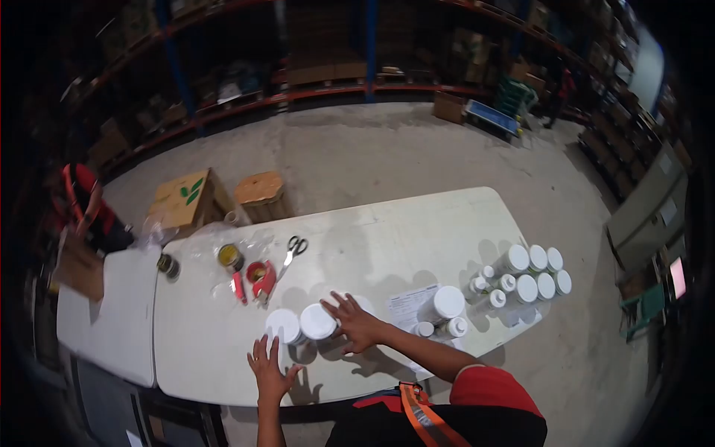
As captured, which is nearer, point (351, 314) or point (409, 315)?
point (351, 314)

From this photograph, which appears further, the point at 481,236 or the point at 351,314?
the point at 481,236

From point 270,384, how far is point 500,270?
80.1 centimetres

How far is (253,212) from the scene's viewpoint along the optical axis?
135.6cm

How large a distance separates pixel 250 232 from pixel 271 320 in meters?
0.425

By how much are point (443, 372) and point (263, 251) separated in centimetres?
76.4

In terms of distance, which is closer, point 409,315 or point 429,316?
point 429,316

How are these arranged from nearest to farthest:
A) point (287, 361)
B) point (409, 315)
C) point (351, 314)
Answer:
1. point (351, 314)
2. point (287, 361)
3. point (409, 315)

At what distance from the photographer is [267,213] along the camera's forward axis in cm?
138.9

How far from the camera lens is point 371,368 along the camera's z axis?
0.638m

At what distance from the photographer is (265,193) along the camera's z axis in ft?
4.307

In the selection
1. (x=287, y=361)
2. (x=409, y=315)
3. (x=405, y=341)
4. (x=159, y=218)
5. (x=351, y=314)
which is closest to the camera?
(x=405, y=341)

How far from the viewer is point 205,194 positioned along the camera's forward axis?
3.783 feet

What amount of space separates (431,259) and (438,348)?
481 mm

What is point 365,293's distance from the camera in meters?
0.788

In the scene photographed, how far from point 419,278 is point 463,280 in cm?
18.6

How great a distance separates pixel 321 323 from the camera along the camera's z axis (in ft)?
1.828

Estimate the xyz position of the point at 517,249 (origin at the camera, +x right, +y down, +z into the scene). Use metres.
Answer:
(0.578, 0.091, 0.652)

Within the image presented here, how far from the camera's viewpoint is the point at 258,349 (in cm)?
46.3

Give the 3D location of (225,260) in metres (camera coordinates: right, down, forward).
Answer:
(-0.497, 0.144, 0.787)

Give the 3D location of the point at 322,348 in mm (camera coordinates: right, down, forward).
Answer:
(-100, 417, 676)

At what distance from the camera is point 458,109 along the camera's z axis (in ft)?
8.278

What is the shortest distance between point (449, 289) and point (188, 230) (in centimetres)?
115.8
